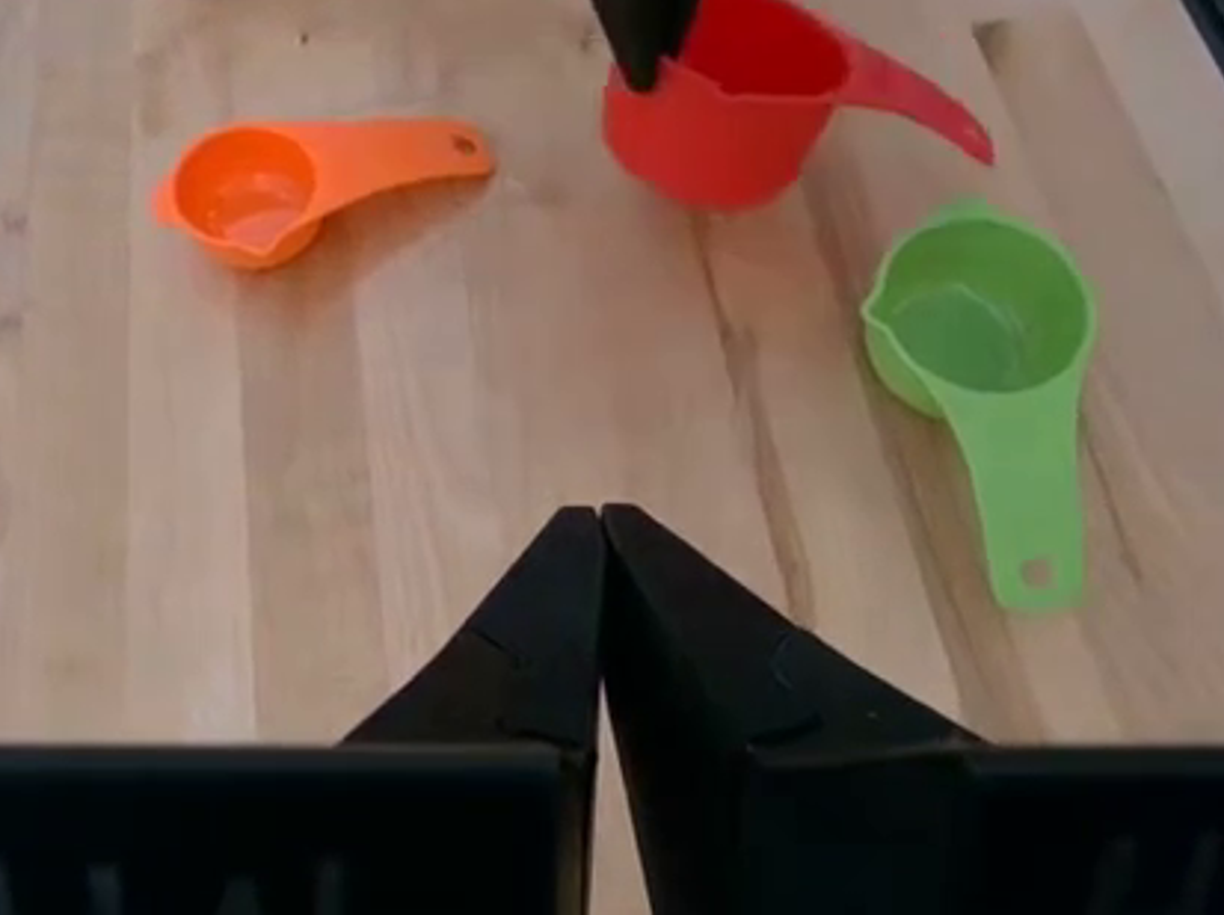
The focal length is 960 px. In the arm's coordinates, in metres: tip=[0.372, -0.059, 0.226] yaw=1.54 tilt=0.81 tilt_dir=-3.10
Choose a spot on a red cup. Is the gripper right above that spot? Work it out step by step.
Red cup: at (712, 134)
Going straight down, the gripper lands at: (608, 758)
Error right in the picture: about 0.040 m
Error up in the picture: about 0.184 m
Picture right, in the arm's axes = (cos(yaw), sin(yaw)) = (cos(1.54), sin(1.54)) = (0.031, 1.000)
Picture up, in the arm's axes = (-sin(yaw), cos(yaw)) = (-1.000, 0.031)
Move = error right * picture right + error up * picture up = 0.040 * (0.031, 1.000) + 0.184 * (-1.000, 0.031) = (-0.183, 0.046) m
Target = tip + move = (0.372, -0.059) + (-0.183, 0.046) = (0.189, -0.013) m
Length of the move = sqrt((-0.183)^2 + 0.046^2) = 0.189 m
Lined up (within 0.02 m)? 0.189 >= 0.02, so no
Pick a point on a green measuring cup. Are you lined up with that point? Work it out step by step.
Green measuring cup: at (976, 309)
Going straight down, the gripper lands at: (608, 758)
Error right in the picture: about 0.142 m
Error up in the picture: about 0.153 m
Picture right, in the arm's axes = (cos(yaw), sin(yaw)) = (cos(1.54), sin(1.54)) = (0.031, 1.000)
Picture up, in the arm's axes = (-sin(yaw), cos(yaw)) = (-1.000, 0.031)
Move = error right * picture right + error up * picture up = 0.142 * (0.031, 1.000) + 0.153 * (-1.000, 0.031) = (-0.149, 0.147) m
Target = tip + move = (0.372, -0.059) + (-0.149, 0.147) = (0.223, 0.088) m
Length of the move = sqrt((-0.149)^2 + 0.147^2) = 0.209 m
Lined up (within 0.02 m)? 0.209 >= 0.02, so no
